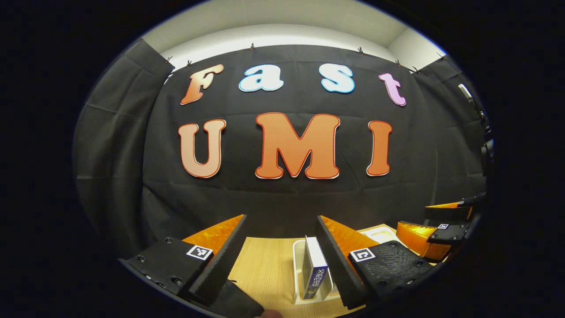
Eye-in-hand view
The distance from the camera to the spot at [215, 95] is 652 mm.
The estimated depth of the spot at [191, 218] from the camera is 697 mm.
The spot at [334, 146] is at a depth of 611 mm.
A straight line from the spot at [178, 148] to the spot at [235, 167] would be 396 mm long.
Taking depth into account, the spot at [191, 218] and the spot at [273, 187] are 595 mm apart.
The distance of the spot at [215, 95] from the spot at [334, 146] is about 697 mm.
The depth of the spot at [235, 167] is 655 mm.
Looking through the camera, the spot at [273, 187] is about 650 mm away.
